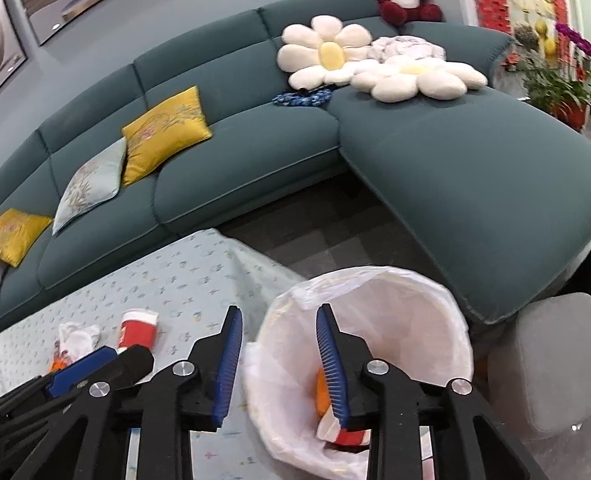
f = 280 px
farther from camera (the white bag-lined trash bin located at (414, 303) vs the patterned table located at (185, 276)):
The patterned table.
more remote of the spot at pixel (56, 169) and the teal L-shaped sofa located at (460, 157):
The spot at pixel (56, 169).
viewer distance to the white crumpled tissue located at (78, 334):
39.2 centimetres.
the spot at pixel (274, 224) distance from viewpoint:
121.0 centimetres.
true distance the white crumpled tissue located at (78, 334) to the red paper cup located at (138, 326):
16.2 centimetres.
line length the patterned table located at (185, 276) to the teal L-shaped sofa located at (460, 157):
63.5 centimetres.
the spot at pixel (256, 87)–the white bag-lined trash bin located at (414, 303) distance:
124.9 centimetres.
